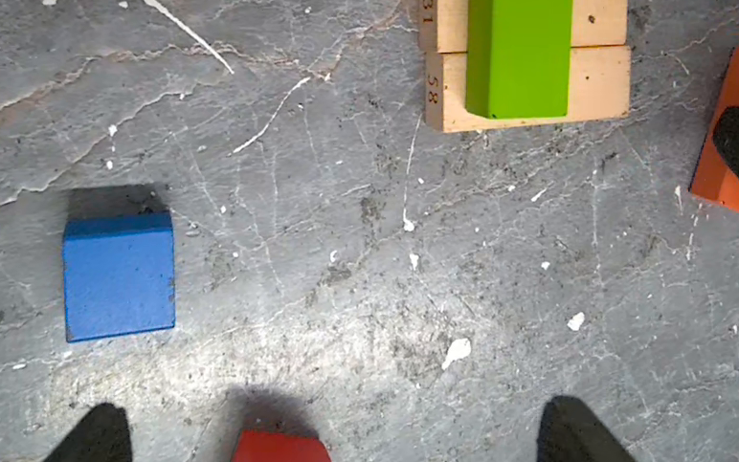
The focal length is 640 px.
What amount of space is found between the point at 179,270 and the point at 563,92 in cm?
13.3

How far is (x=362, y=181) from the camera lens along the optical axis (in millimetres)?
221

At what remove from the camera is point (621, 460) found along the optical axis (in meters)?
0.086

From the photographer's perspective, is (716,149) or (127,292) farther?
(716,149)

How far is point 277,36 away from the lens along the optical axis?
19.6 cm

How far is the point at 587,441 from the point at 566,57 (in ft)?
0.455

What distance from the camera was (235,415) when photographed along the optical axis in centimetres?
22.9

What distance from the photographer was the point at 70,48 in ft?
0.580

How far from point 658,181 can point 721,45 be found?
5.8 centimetres

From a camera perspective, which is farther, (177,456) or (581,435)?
(177,456)

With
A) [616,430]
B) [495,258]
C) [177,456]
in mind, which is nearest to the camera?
[177,456]

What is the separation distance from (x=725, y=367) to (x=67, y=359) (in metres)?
0.265

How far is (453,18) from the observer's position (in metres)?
0.200

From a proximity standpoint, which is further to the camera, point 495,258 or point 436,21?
point 495,258

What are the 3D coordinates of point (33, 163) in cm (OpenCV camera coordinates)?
(-9.8, -1.9, 18.3)

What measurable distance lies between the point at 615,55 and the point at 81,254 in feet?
0.608

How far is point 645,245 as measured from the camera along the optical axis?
0.272 metres

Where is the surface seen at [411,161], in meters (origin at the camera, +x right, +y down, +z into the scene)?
(0.014, -0.024, 0.225)

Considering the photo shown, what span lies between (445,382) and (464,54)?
115mm

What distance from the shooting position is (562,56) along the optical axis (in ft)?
0.661

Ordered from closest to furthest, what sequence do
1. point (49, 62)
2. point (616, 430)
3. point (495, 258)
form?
point (49, 62), point (495, 258), point (616, 430)

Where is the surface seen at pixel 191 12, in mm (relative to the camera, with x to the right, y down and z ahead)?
(-54, -62, 185)

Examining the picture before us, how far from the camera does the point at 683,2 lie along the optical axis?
0.248 metres
